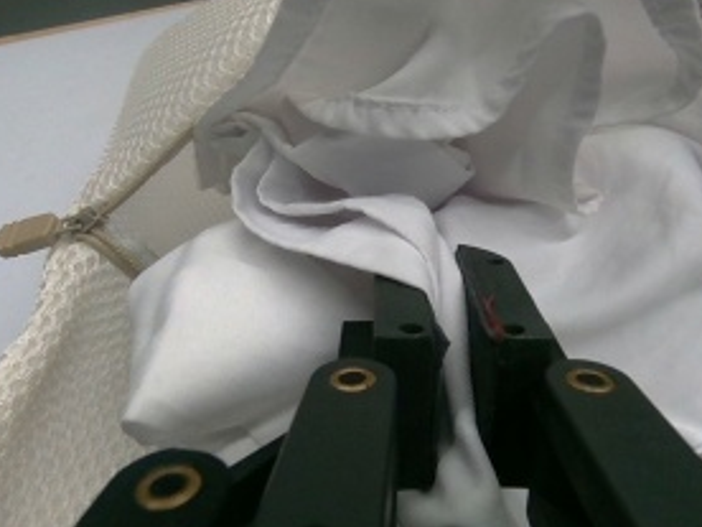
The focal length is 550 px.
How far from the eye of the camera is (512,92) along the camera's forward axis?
0.347 feet

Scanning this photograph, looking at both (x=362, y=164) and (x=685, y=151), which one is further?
(x=685, y=151)

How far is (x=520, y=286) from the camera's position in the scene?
3.60 inches

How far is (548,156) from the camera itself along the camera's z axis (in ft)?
0.405

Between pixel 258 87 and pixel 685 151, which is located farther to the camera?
pixel 685 151

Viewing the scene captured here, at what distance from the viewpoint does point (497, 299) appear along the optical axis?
0.287 ft

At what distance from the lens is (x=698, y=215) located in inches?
5.05

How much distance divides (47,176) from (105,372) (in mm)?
166

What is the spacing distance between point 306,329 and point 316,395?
3.2 centimetres

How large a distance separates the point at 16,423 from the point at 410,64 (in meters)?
0.116

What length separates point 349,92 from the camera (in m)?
0.111

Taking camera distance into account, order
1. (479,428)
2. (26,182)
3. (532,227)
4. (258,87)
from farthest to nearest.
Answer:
(26,182) > (532,227) > (258,87) > (479,428)

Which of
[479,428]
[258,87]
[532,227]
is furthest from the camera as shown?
[532,227]

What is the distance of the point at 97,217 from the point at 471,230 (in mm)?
93

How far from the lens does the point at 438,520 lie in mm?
79

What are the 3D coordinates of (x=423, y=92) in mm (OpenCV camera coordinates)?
(15, -34, 110)

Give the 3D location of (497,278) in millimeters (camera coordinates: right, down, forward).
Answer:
(25, 3, 95)

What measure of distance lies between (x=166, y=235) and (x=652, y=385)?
12.8 cm

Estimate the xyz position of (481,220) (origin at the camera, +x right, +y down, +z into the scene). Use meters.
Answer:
(0.031, -0.010, 0.131)

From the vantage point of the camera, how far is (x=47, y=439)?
0.134m

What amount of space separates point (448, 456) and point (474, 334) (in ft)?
0.063

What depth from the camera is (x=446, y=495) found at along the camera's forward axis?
0.080 meters
